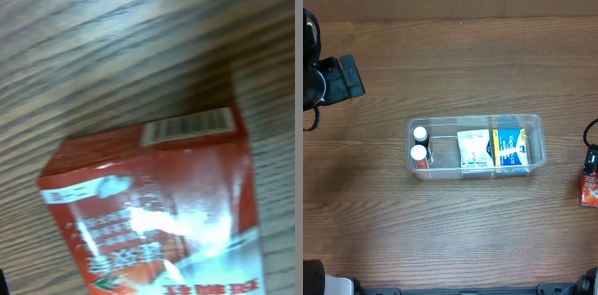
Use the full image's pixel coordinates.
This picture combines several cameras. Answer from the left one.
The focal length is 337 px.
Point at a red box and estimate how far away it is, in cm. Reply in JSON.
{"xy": [155, 229], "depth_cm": 11.8}
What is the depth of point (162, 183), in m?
0.11
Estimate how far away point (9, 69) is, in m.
0.13
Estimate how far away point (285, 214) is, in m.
0.15
